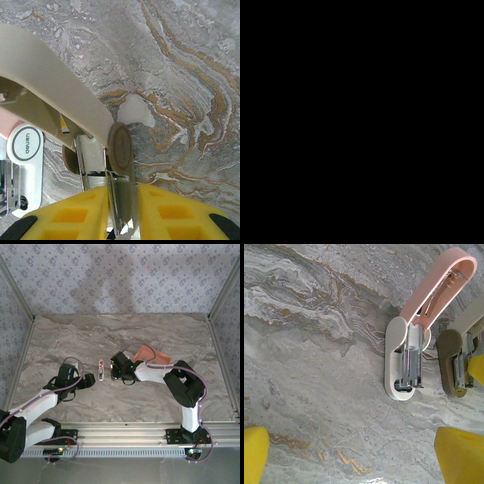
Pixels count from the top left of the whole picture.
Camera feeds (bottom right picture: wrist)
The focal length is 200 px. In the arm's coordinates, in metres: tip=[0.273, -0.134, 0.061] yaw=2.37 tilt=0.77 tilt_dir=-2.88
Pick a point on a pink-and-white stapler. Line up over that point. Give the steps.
Pink-and-white stapler: at (405, 361)
Spot straight below the gripper: (320, 427)
Error right in the picture: about 0.062 m
Error up in the picture: about 0.048 m
Picture right, in the arm's axes = (cos(yaw), sin(yaw)) = (cos(2.37), sin(2.37)) = (-0.717, 0.697)
Picture up, in the arm's axes = (-sin(yaw), cos(yaw)) = (-0.697, -0.717)
Move = error right * picture right + error up * picture up = 0.062 * (-0.717, 0.697) + 0.048 * (-0.697, -0.717) = (-0.078, 0.009) m
New position = tip + move = (0.273, -0.134) + (-0.078, 0.009) = (0.195, -0.125) m
Length of the move = sqrt((-0.078)^2 + 0.009^2) = 0.079 m
Already lined up (within 0.02 m)? 0.079 >= 0.02, so no
